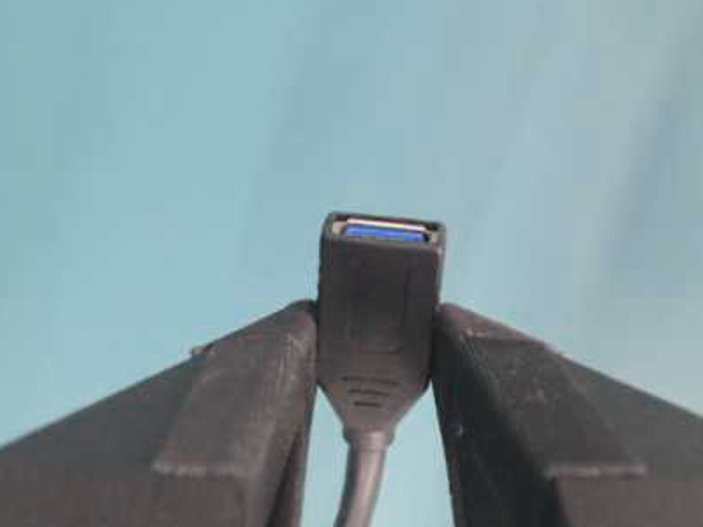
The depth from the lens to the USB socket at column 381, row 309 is 6.1 in.
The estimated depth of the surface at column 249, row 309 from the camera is 11.8 in.
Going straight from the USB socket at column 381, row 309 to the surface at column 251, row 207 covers 5.8 in.
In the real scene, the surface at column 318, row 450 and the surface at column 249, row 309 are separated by 1.7 in, point to point.
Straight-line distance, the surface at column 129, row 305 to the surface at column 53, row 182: 1.5 in.
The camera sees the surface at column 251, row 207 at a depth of 11.8 in.
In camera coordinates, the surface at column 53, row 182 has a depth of 11.4 in.
